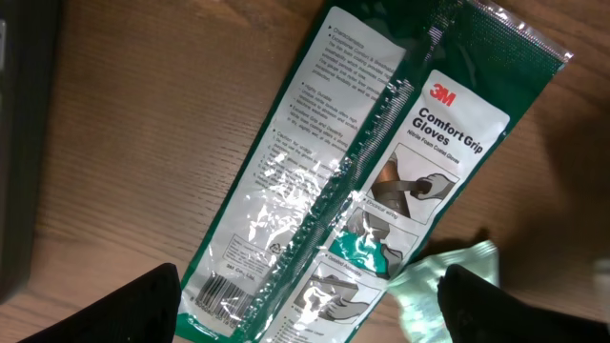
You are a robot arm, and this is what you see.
Measured across, the barcode comes to 0.04 m.
The range from the camera to the barcode is 0.24 m.
The vector from the barcode located at (223,300) to the package located at (420,75) has a length of 0.21 m.
Relative to the camera, the package located at (420,75) sits at a depth of 0.18 m.
